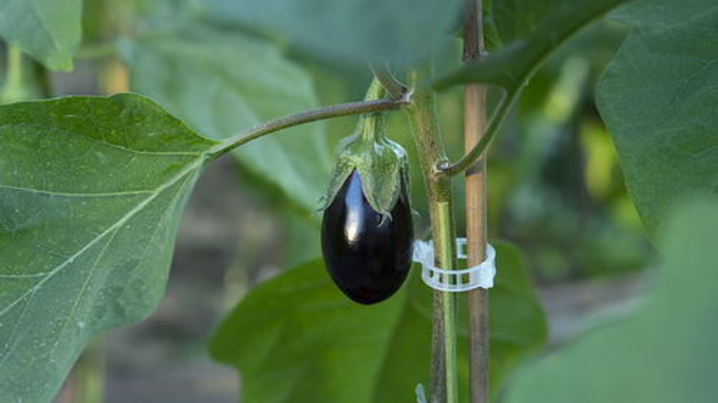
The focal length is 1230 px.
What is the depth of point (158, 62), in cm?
90.3
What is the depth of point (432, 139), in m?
0.474
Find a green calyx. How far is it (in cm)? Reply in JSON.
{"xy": [371, 165], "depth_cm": 50.5}
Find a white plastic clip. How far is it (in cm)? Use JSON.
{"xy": [454, 276], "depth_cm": 51.9}
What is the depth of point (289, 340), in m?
0.670
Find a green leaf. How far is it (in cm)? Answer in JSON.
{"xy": [362, 337], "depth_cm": 66.9}
